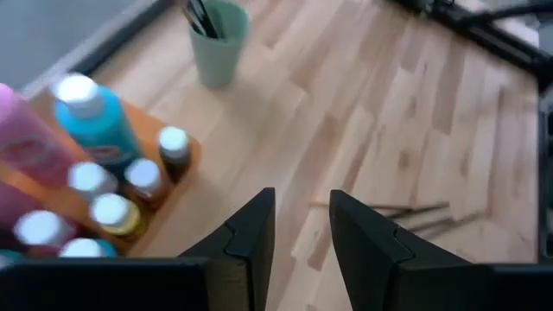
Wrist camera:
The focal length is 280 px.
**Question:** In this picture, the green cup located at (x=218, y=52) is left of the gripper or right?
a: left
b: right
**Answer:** a

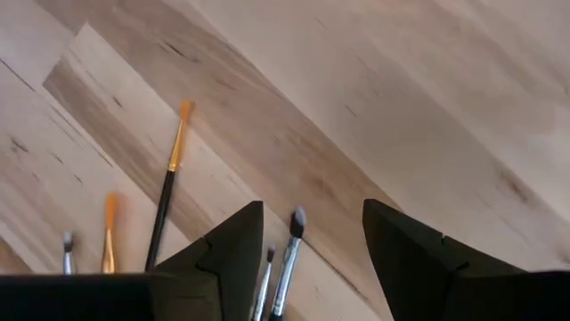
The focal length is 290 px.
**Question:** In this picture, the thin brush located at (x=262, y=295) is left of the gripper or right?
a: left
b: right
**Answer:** a

